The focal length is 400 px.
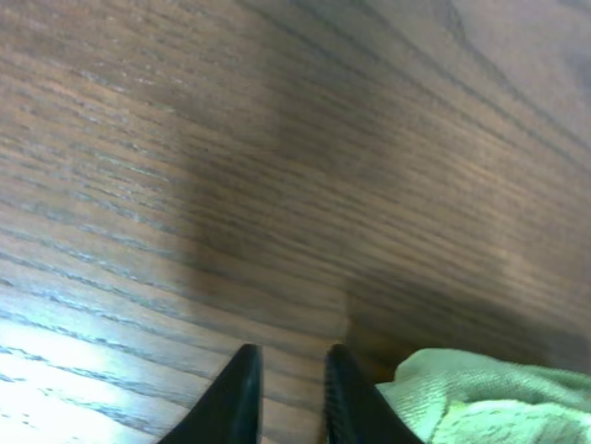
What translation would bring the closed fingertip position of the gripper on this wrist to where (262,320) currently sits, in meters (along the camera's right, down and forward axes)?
(-0.012, 0.008, 0.078)

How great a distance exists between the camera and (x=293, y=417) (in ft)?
0.580

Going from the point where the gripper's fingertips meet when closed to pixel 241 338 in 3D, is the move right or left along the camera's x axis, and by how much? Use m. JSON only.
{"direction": "left", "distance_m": 0.021}

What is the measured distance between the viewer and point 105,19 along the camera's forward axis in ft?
0.505

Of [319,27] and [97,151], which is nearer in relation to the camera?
[97,151]

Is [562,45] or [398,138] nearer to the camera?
[398,138]

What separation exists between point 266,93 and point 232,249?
0.069 m

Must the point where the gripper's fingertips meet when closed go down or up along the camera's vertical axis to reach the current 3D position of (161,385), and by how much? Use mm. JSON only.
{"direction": "down", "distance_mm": 32}

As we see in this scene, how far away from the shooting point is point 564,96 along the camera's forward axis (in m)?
0.226

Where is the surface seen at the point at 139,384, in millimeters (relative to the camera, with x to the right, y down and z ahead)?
(-62, 64, 157)

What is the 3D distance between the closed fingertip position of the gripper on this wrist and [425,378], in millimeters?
84

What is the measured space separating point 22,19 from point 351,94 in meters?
0.134

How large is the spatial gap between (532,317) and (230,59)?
0.204 meters

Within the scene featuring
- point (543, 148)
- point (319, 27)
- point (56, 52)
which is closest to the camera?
point (56, 52)

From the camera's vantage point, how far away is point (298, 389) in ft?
0.582

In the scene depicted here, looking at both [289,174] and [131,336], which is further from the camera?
[289,174]

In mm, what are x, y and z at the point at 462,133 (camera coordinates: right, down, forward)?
(85, -45, 205)

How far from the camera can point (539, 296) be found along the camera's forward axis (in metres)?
0.220

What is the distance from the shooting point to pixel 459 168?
20.4 cm

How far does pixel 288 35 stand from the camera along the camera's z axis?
177mm

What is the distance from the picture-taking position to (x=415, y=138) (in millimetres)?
196

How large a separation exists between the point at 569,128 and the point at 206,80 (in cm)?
20.2

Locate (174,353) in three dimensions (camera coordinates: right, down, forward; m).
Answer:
(-0.049, 0.053, 0.161)

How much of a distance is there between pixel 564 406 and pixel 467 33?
18.0 cm

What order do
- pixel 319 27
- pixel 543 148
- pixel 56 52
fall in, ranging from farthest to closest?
pixel 543 148, pixel 319 27, pixel 56 52

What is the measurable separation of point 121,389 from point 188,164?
3.66 inches

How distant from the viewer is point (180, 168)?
0.162m
